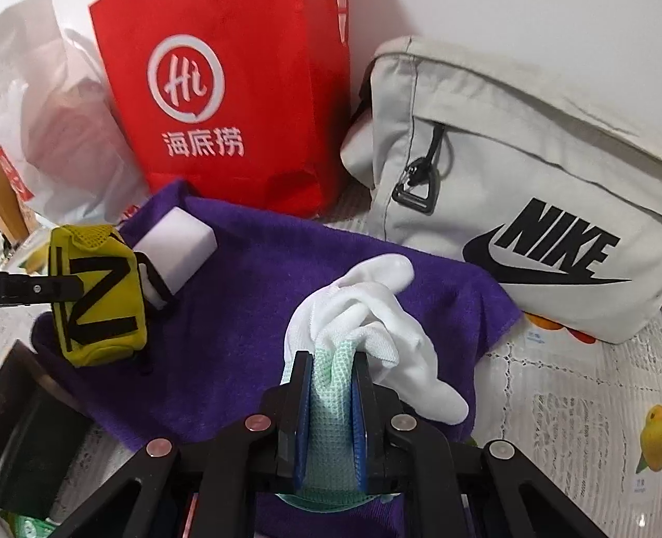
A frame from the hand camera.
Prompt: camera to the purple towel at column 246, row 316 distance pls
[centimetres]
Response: 24.1 centimetres.

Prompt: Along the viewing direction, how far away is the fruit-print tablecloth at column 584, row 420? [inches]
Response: 6.5 inches.

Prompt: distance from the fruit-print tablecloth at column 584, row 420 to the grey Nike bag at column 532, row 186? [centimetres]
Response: 17.8 centimetres.

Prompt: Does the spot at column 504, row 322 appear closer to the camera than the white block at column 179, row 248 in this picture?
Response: Yes.

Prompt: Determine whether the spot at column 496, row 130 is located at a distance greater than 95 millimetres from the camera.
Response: Yes.

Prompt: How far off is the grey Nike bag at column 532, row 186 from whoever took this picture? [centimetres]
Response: 17.5 centimetres.

